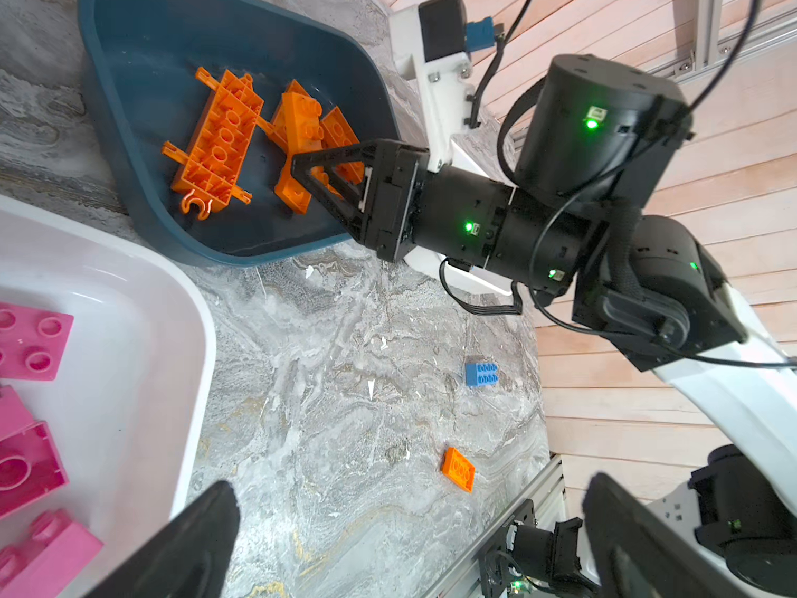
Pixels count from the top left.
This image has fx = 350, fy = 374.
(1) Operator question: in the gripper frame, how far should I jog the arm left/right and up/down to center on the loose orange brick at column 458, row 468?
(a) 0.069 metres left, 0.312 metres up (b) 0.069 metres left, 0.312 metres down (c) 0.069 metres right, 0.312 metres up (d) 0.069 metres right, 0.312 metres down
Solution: d
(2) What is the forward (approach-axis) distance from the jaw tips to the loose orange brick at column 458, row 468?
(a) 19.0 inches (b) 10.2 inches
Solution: b
